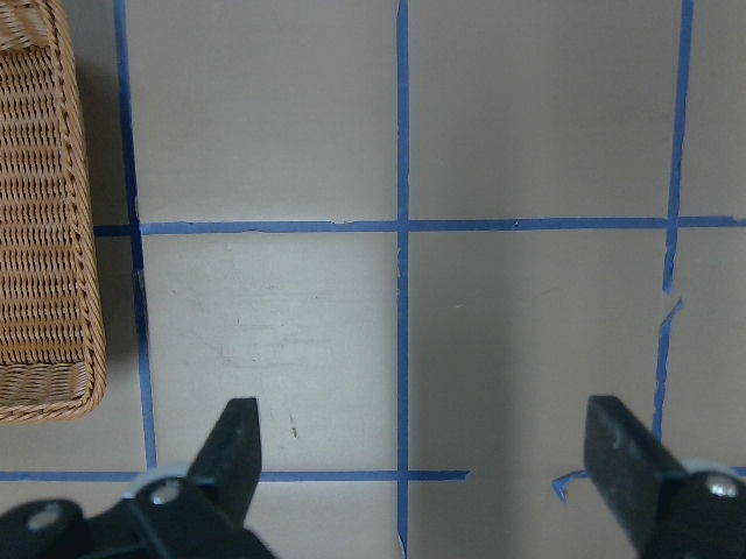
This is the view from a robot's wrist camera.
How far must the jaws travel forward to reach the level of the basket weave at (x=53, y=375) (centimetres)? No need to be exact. 29 centimetres.
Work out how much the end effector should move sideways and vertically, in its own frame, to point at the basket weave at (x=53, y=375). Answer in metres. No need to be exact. Left: 0.30 metres, down: 0.11 metres.
